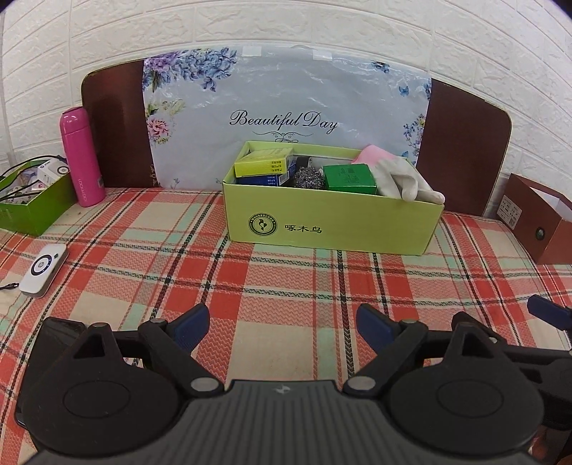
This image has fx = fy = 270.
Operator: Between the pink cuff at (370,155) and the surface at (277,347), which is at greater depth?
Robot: the pink cuff at (370,155)
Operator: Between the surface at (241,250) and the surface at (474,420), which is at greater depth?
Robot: the surface at (241,250)
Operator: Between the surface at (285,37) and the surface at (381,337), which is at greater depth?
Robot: the surface at (285,37)
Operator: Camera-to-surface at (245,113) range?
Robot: 38.3 cm
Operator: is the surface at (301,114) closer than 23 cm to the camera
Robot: no
